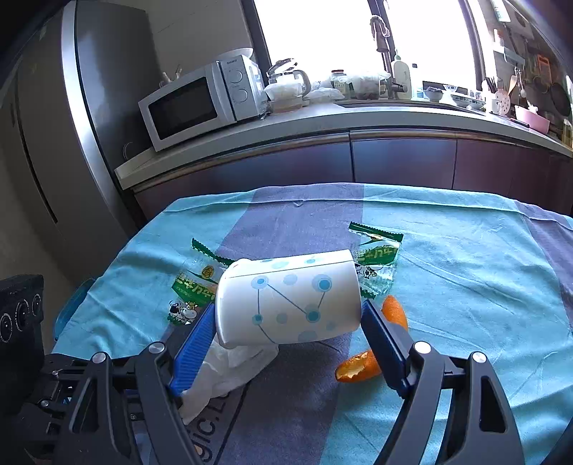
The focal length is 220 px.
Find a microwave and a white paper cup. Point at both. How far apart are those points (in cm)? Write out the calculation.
Microwave: pixel (201, 104), depth: about 59.7 cm
White paper cup: pixel (290, 300), depth: about 11.1 cm
Offset across the image: about 60.3 cm
Depth offset = 59.7 - 11.1 = 48.6 cm
Straight-line distance = sqrt(offset across the image^2 + depth offset^2) = sqrt(60.3^2 + 48.6^2) = 77.4 cm
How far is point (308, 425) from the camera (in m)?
0.106
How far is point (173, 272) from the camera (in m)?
0.249
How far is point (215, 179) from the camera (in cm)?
58.1
